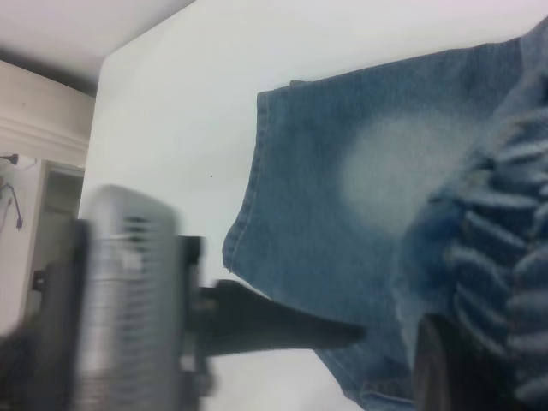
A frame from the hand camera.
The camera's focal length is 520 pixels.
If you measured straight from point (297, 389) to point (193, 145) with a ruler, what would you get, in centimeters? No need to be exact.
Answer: Straight line: 33 centimeters.
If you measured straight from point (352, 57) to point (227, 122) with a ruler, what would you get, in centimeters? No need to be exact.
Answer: Straight line: 18 centimeters.
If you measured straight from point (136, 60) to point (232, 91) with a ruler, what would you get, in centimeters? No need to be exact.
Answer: Straight line: 31 centimeters.
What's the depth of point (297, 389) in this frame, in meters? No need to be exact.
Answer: I'd say 0.42 meters.
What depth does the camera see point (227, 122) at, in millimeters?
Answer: Estimated at 581 millimeters.
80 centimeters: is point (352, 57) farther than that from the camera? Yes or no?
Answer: no
